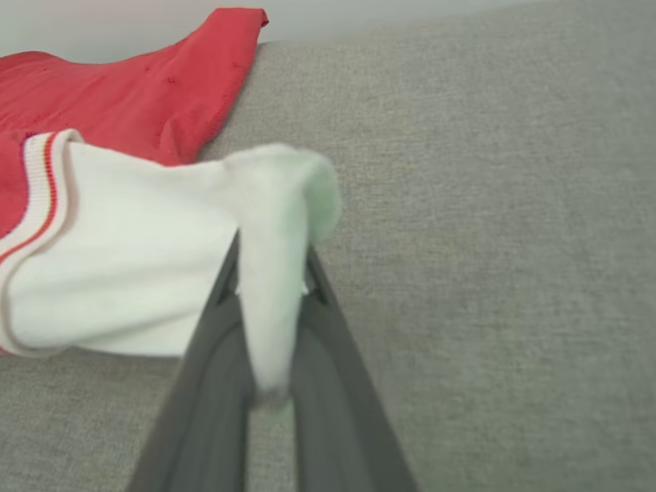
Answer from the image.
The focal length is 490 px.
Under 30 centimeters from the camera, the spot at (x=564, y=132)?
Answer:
yep
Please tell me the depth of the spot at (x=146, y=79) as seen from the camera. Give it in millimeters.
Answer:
It's 269 millimeters away.
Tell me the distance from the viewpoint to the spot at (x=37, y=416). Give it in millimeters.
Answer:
I'd say 159 millimeters.
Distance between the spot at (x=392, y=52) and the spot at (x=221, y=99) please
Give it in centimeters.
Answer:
Around 9.8 centimeters.
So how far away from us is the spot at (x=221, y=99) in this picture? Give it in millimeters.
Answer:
245 millimeters.
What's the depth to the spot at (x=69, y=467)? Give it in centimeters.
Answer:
Close to 14.8 centimeters.
